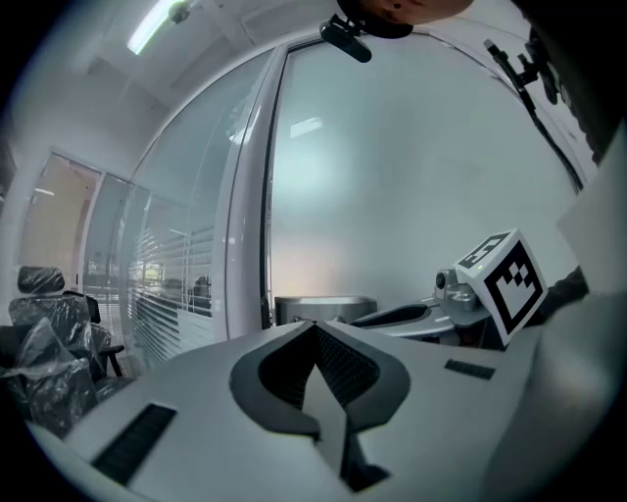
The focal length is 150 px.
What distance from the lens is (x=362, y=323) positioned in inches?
6.31
